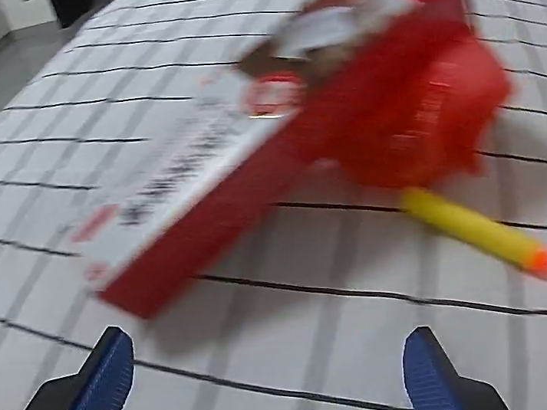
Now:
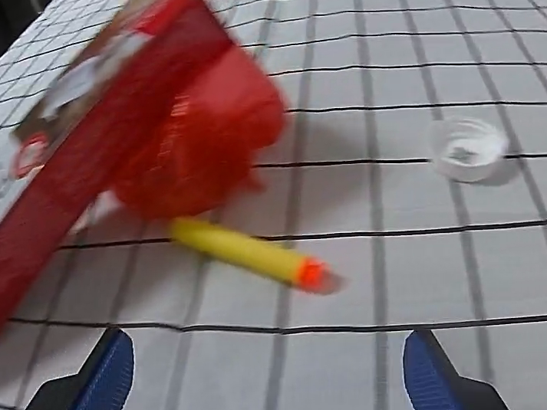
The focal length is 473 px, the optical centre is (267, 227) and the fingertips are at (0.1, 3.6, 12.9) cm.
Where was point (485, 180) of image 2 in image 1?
out of view
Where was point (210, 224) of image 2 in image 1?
[444, 200]
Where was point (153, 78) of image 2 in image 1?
[412, 42]
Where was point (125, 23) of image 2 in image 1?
out of view
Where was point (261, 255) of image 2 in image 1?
[500, 237]
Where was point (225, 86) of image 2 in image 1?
[469, 67]
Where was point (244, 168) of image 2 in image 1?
[469, 151]
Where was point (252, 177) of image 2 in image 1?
[475, 160]
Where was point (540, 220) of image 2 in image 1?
out of view
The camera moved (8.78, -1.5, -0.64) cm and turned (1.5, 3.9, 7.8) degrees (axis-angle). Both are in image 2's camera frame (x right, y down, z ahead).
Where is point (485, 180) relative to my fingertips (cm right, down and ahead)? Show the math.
Match in image 1: out of view, so can't triangulate
Depth by eye ≈ 21.0 cm
Right of the camera ≈ 10.5 cm
Down from the camera ≈ -2.3 cm
From the fingertips = (right, down, depth) - fingertips = (10.5, -2.3, 21.0) - (0.1, 3.6, 12.9) = (10.4, -5.9, 8.1) cm
Would the fingertips close on that exact spot? no
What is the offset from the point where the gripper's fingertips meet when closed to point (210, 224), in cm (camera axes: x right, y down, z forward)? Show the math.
Match in image 1: (444, 200)
Lens distortion: small
With the camera's turn undone = (444, 200) rotated by (-1.5, -3.9, -7.8) degrees = (404, 192)
Parallax in x = 404 - 210 = 194 px
Pixels from centre = 404 - 267 = 137 px
Depth = (focal length * move right - pixels from centre * move ahead) / parallax = (473 * 8.78 - 137 * (-0.64)) / 194 = (4152.94 - (-87.68)) / 194 = 4240.62 / 194 = 21.9 cm
Right of the camera = (x - centre x) * depth / focal length = (210 - 267) * 21.9 / 473 = -2.6 cm
Down from the camera = (y - centre y) * depth / focal length = (224 - 227) * 21.9 / 473 = -0.1 cm
From the fingertips = (right, down, depth) - fingertips = (-2.6, -0.1, 21.9) - (0.1, 3.6, 12.9) = (-2.7, -3.7, 9.0) cm
Would the fingertips close on that exact spot? no
